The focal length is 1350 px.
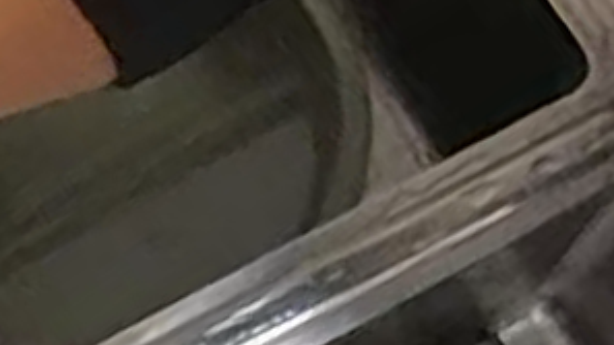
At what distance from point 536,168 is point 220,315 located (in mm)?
174

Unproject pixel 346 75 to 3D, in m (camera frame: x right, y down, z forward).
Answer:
(0.025, -0.062, 0.869)

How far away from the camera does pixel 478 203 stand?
26.53 inches

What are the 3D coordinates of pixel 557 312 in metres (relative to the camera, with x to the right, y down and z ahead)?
(0.162, 0.092, 0.888)

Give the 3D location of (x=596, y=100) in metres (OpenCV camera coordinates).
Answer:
(0.146, -0.036, 0.697)

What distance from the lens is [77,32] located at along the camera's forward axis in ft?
1.332

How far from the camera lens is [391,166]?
946mm

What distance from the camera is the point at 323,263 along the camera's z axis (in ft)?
2.158

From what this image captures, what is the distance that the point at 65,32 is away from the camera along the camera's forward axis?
0.404m

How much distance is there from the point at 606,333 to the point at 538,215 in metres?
0.198

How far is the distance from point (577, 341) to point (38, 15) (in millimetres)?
570

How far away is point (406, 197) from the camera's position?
26.55 inches

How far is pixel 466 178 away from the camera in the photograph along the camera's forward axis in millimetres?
679

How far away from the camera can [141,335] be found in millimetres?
639

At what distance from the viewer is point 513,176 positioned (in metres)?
0.680
